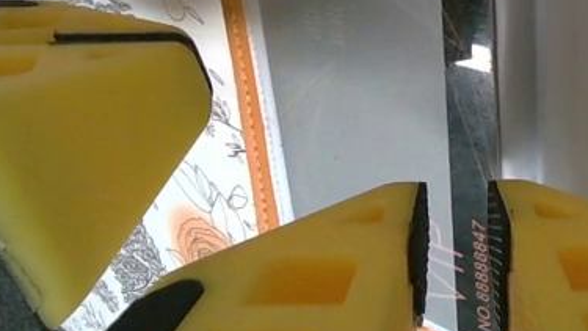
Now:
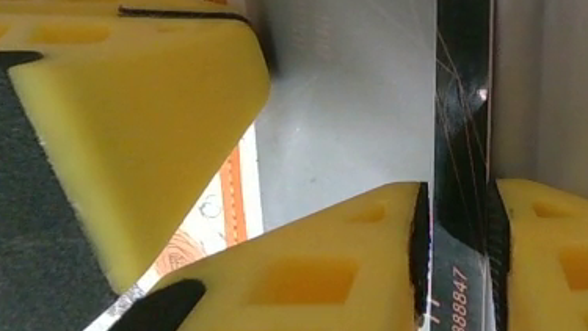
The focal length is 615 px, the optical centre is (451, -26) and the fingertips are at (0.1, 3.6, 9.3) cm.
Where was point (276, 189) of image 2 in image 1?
[302, 171]
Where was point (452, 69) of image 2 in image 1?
[459, 39]
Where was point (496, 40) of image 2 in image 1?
[495, 15]
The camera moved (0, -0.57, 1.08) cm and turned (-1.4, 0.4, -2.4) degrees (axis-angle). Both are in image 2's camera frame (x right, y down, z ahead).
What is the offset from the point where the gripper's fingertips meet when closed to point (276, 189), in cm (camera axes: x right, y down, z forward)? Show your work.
Match in image 1: (302, 171)
Lens distortion: small
Without the rotation = (302, 171) rotated by (1.4, -0.4, 2.4) degrees = (291, 148)
Parallax in y = 148 − 189 = -41 px
Pixels from centre = 148 − (-26) = 174 px
Depth = (focal length × move down − pixels from centre × move ahead) / parallax = (615 × (-0.57) − 174 × 1.08) / (-41) = (-350.55 − 187.92) / (-41) = -538.47 / (-41) = 13.1 cm
Right of the camera = (x − centre x) × depth / focal length = (276 − 451) × 13.1 / 615 = -3.7 cm
Down from the camera = (y − centre y) × depth / focal length = (189 − (-26)) × 13.1 / 615 = 4.6 cm
Offset = (right, down, depth) − fingertips = (-3.7, 4.6, 13.1) − (0.1, 3.6, 9.3) = (-3.8, 1.0, 3.8) cm
Is that point where the fingertips would close? no
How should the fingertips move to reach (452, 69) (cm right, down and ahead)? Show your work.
Match in image 1: (459, 39)
Lens distortion: small
Without the rotation = (459, 39) rotated by (1.4, -0.4, 2.4) degrees = (452, 24)
Parallax in y = 24 − 69 = -45 px
Pixels from centre = 24 − (-26) = 50 px
Depth = (focal length × move down − pixels from centre × move ahead) / parallax = (615 × (-0.57) − 50 × 1.08) / (-45) = (-350.55 − 54) / (-45) = -404.55 / (-45) = 9.0 cm
Right of the camera = (x − centre x) × depth / focal length = (452 − 451) × 9.0 / 615 = 0.0 cm
Down from the camera = (y − centre y) × depth / focal length = (69 − (-26)) × 9.0 / 615 = 1.4 cm
Offset = (right, down, depth) − fingertips = (0.0, 1.4, 9.0) − (0.1, 3.6, 9.3) = (-0.1, -2.2, -0.3) cm
Is that point where the fingertips would close? no
